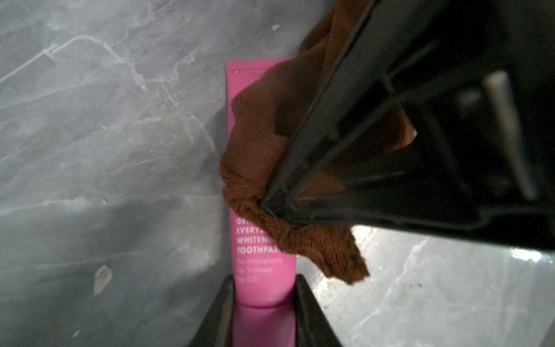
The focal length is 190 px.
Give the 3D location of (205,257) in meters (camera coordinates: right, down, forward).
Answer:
(-0.035, 0.043, 0.106)

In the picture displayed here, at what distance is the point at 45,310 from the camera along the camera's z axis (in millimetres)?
98

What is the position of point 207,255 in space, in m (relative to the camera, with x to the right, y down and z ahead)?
(-0.034, 0.042, 0.106)

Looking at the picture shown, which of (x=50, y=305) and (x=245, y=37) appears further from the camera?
(x=245, y=37)

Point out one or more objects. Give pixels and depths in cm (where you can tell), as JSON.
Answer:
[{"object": "bunched brown cloth", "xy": [264, 134]}, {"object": "pink toothpaste tube", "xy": [259, 271], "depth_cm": 8.7}]

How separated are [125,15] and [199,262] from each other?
0.162 metres

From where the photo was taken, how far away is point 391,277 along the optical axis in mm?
109

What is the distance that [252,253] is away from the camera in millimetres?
88

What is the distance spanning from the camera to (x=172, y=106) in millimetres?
122

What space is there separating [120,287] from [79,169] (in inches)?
2.67

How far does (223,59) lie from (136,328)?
154 mm

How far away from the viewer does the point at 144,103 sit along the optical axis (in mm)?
122

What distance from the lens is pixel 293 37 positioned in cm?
13.7

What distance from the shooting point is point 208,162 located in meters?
0.116

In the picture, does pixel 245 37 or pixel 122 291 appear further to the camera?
pixel 245 37

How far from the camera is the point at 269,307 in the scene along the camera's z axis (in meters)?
0.085
